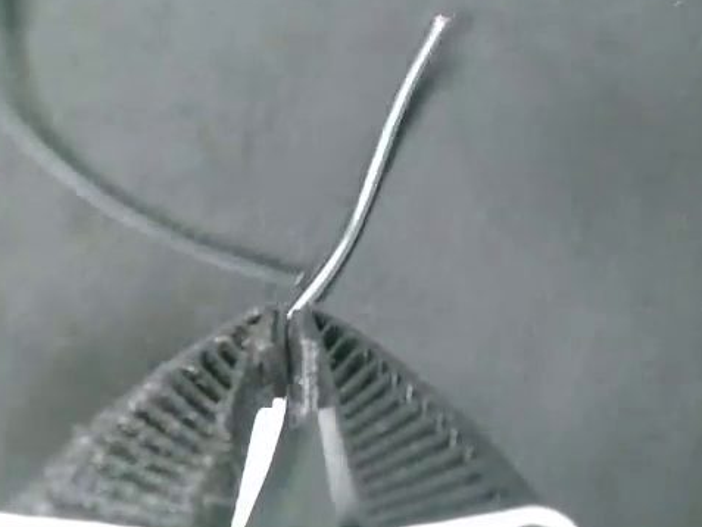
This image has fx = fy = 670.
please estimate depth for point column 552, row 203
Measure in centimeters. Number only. 22
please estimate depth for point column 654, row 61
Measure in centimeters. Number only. 21
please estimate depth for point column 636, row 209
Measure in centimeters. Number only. 22
